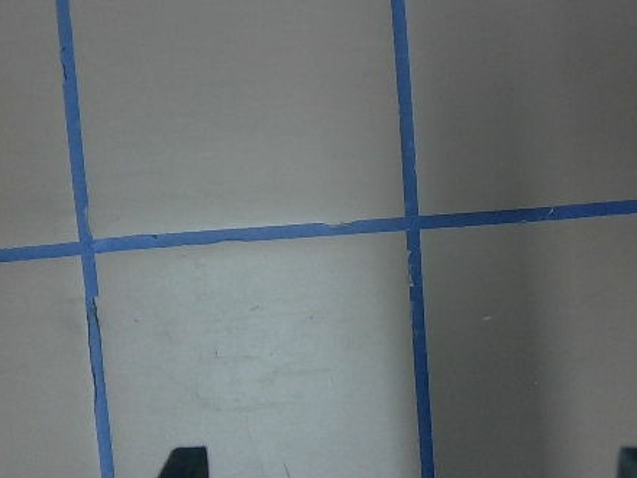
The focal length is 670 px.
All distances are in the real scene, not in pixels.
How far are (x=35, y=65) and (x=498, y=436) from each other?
43.1 cm

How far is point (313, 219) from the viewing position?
1.594ft

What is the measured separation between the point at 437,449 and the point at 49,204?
0.34 meters

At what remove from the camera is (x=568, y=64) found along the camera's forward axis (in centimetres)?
46.4

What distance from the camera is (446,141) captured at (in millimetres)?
474

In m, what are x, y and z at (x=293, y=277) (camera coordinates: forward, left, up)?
(0.491, 0.018, -0.028)

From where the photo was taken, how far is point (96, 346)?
505mm

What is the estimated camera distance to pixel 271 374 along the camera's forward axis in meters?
0.50

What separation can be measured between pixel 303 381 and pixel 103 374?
147mm

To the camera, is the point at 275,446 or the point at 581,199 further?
the point at 275,446

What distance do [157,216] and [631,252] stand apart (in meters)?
0.35

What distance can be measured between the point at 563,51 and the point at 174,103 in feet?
0.92

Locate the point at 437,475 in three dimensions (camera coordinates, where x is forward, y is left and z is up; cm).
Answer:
(50.0, -8.9, -17.6)

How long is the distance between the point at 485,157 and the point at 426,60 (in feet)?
0.27

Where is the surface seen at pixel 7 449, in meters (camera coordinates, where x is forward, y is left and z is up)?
(0.517, 0.231, -0.157)

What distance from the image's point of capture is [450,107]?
1.547ft

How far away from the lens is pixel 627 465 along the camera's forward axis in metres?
0.14

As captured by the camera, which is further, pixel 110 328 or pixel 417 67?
pixel 110 328

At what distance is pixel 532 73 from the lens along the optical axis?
1.528ft

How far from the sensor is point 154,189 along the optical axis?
19.32 inches
